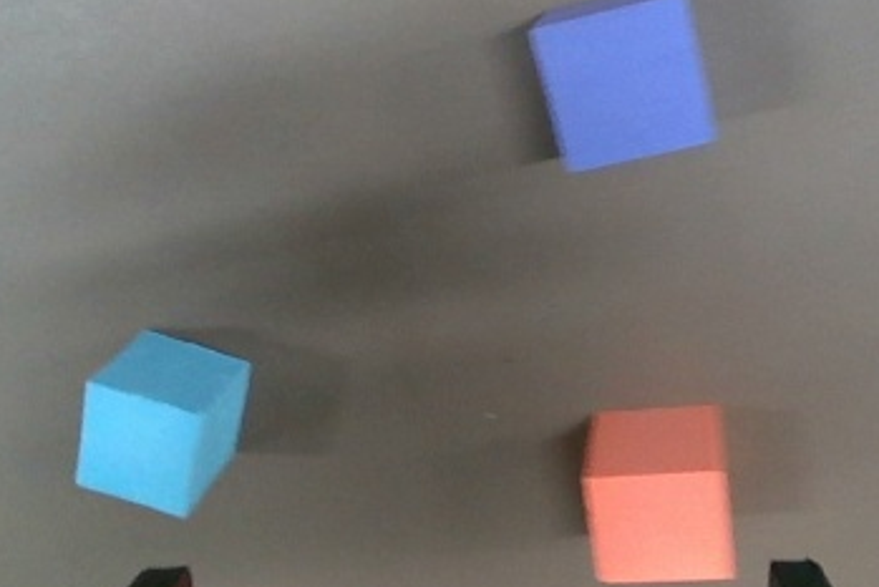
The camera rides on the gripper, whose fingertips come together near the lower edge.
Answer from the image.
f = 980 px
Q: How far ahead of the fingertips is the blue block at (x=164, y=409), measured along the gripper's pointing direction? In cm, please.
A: 29.9 cm
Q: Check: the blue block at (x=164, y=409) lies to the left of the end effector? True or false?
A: true
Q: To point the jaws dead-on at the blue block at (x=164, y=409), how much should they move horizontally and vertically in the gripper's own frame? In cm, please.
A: 17.0 cm left, 6.3 cm down
